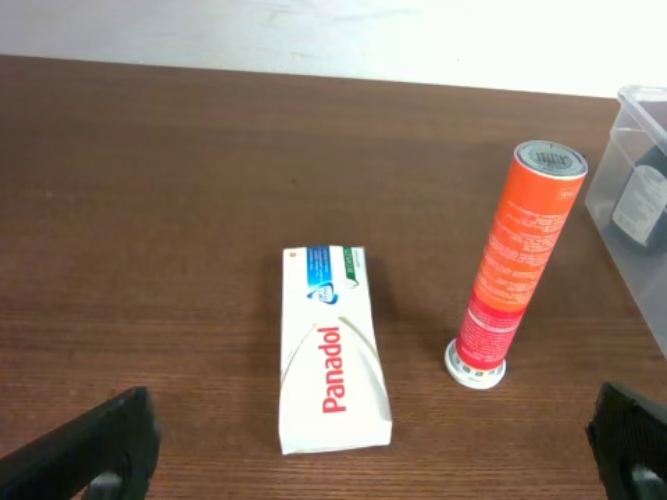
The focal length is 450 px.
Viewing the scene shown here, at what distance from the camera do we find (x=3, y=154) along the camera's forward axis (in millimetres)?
411

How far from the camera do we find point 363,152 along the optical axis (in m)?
0.43

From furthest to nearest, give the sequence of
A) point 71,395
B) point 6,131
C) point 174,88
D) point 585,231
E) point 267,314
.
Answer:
point 174,88
point 6,131
point 585,231
point 267,314
point 71,395

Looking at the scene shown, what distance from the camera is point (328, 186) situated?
38.7 centimetres

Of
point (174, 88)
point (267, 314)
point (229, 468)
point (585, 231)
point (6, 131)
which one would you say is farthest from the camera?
point (174, 88)

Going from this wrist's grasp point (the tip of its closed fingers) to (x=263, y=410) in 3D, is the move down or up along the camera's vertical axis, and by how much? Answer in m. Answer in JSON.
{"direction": "down", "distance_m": 0.048}

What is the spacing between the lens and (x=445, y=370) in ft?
0.83

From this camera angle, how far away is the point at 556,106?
0.53 metres

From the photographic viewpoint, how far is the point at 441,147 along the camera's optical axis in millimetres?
444

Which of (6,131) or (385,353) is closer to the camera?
(385,353)

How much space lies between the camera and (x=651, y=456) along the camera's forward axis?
71 mm

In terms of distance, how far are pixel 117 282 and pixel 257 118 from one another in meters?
0.24

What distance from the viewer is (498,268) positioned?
0.19 meters

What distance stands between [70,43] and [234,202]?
0.36m

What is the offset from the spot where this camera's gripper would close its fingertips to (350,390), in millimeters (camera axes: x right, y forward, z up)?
(0, 117, -32)

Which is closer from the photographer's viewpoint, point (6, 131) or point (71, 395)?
point (71, 395)

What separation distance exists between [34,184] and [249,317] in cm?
23.1

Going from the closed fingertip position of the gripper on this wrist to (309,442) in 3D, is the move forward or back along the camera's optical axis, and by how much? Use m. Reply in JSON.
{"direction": "forward", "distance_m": 0.113}

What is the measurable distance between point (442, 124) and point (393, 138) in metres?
0.07

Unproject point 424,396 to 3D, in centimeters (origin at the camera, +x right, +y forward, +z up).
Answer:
(5.0, 24.0, -7.9)

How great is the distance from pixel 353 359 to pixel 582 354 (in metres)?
0.15

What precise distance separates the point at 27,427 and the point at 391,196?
0.28 meters

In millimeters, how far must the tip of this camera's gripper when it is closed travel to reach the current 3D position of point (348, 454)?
139

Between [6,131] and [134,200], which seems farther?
[6,131]

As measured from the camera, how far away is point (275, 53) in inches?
21.75

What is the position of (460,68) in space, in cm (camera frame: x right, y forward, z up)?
(15.9, 54.8, 22.6)

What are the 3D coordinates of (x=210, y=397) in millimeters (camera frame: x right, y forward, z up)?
(-63, 241, -77)
